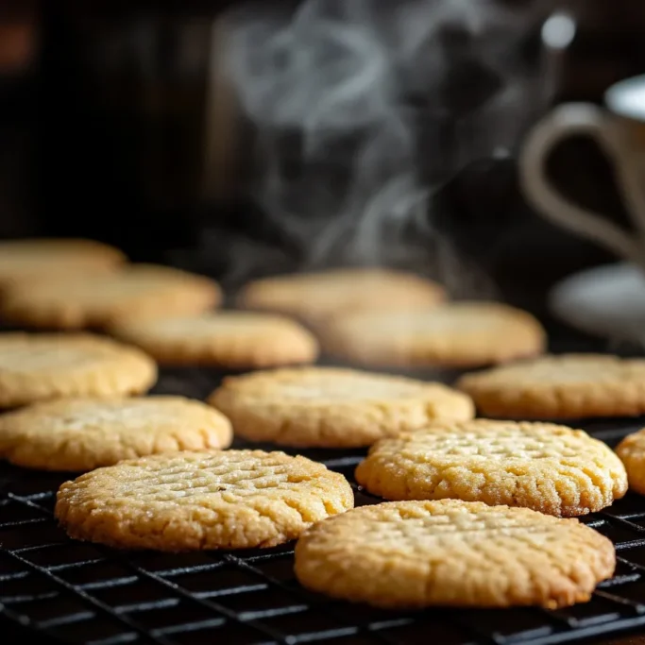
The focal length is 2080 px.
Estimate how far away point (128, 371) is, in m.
0.528
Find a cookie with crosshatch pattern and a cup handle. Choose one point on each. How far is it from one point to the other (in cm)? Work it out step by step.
Cookie with crosshatch pattern: pixel (451, 555), depth ~ 39.0 cm
Cup handle: pixel (551, 195), depth ~ 62.7 cm
Offset in the image plane ~ 8.6 cm
Depth offset = 62.7 - 39.0 = 23.7 cm
Straight-line distance = sqrt(offset in the image plane**2 + depth offset**2) = sqrt(8.6**2 + 23.7**2) = 25.2 cm
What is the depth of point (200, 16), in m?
0.693
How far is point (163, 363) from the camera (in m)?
0.555
